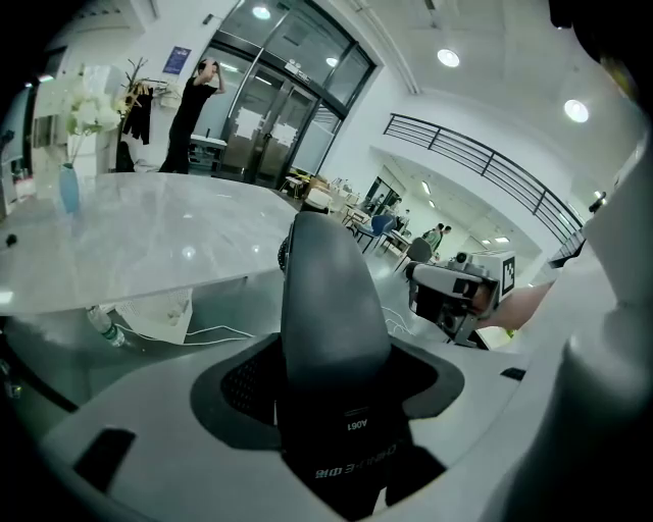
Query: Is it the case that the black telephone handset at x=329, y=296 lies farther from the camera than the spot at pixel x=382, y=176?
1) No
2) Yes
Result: 1) No
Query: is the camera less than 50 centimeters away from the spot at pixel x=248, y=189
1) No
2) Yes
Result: 1) No
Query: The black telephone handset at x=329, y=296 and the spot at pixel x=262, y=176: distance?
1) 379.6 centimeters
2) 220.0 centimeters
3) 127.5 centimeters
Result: 1) 379.6 centimeters
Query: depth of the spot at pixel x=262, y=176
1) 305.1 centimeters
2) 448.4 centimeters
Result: 1) 305.1 centimeters
